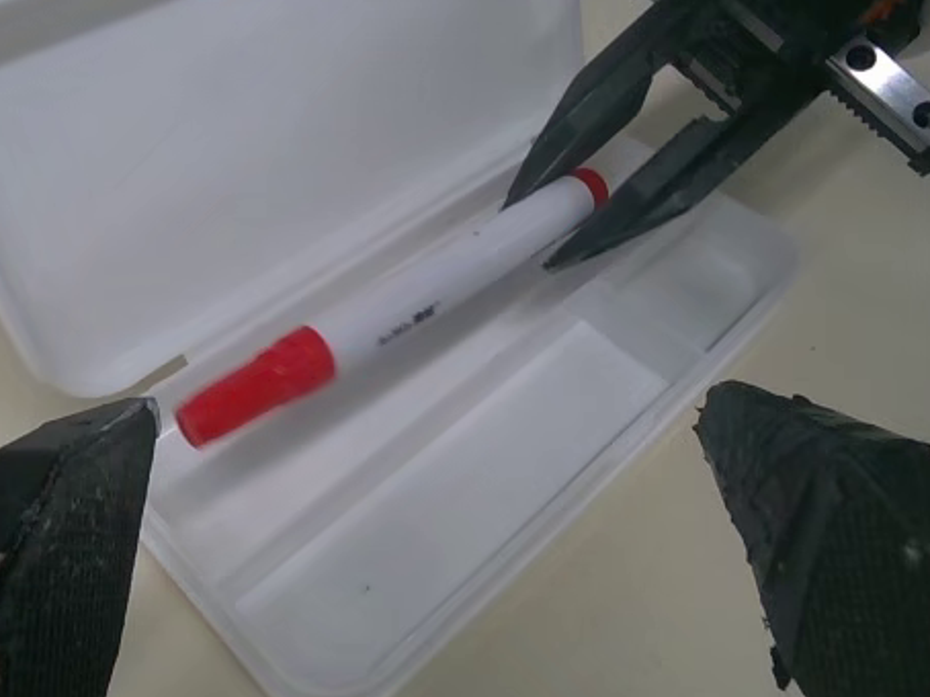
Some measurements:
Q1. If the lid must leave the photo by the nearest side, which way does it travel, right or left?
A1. left

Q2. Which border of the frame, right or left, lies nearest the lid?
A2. left

